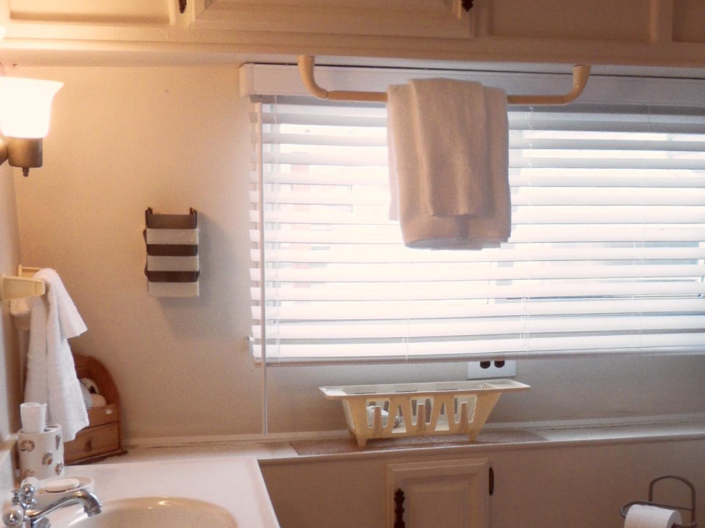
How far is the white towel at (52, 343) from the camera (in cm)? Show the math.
Edges: (53, 269), (55, 424)
Real span ≈ 35.2 cm
Span in pixels = √((55 - 53)² + (424 - 269)²) = 155 px
Focal length ≈ 1040 px
Distance from the camera = focal length × real span / span in pixels = 1040 × 35.2 / 155 = 236.2 cm
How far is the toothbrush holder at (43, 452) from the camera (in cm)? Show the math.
Edges: (47, 426), (47, 478)
Real span ≈ 11.5 cm
Span in pixels = 478 - 426 = 52 px
Distance from the camera = focal length × real span / span in pixels = 1040 × 11.5 / 52 = 230.0 cm
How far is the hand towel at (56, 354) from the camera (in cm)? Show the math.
Edges: (53, 269), (55, 424)
Real span ≈ 35.2 cm
Span in pixels = √((55 - 53)² + (424 - 269)²) = 155 px
Distance from the camera = focal length × real span / span in pixels = 1040 × 35.2 / 155 = 236.2 cm
